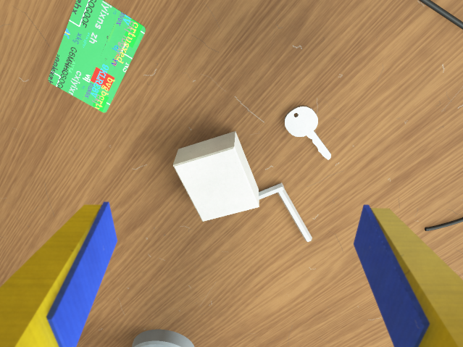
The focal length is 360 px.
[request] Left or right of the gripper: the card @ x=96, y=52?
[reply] left
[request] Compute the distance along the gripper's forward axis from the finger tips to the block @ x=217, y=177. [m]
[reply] 0.193 m
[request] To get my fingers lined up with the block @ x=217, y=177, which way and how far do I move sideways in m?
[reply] left 0.013 m
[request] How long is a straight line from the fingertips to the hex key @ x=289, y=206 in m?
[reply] 0.275 m
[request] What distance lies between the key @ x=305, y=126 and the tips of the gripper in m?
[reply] 0.239 m
